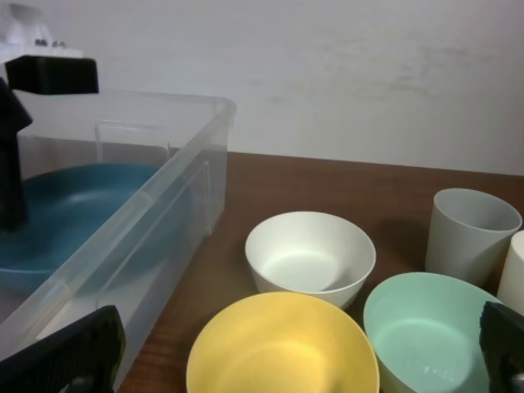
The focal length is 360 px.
(1) To reach the container at (x=162, y=130), which is stationary, would the yellow bowl at (x=281, y=344) move closer to the camera or farther from the camera?
Solution: Farther.
(2) Identify which of the white bowl at (x=310, y=251) and the blue bowl at (x=76, y=195) is closer to the gripper's fingertips.
Solution: The white bowl.
(3) gripper left or right of the yellow bowl at (x=281, y=344)?
Solution: Right.
(4) To reach the white bowl at (x=310, y=251), which way would the container at (x=162, y=130) need to slide across the image, right or left?
Solution: Right.
(5) Which way does the yellow bowl at (x=281, y=344) have to go in the picture to reach the container at (x=162, y=130)? Up or down?
Solution: Up.
